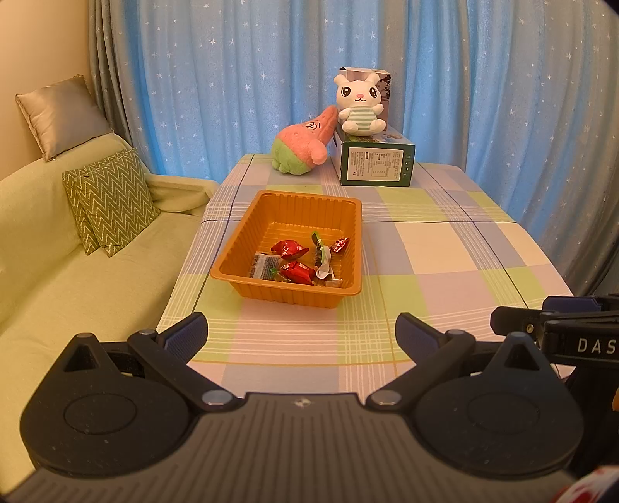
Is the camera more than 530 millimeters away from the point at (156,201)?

yes

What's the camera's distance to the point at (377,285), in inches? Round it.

I'd say 19 inches.

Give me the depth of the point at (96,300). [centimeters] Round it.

About 83 centimeters from the camera.

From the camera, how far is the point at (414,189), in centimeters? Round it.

76 centimeters from the camera.

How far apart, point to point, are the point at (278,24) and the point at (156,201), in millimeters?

Around 995 millimeters.

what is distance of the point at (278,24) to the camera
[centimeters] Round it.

It's 83 centimeters away.

